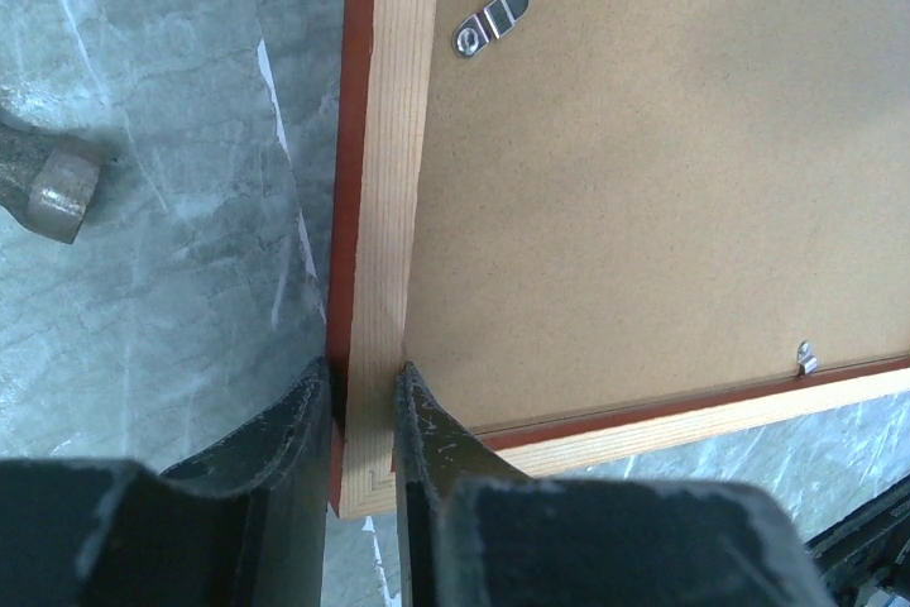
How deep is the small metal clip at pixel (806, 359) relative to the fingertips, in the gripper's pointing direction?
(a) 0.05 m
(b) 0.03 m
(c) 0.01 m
a

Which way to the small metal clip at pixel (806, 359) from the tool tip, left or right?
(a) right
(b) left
a

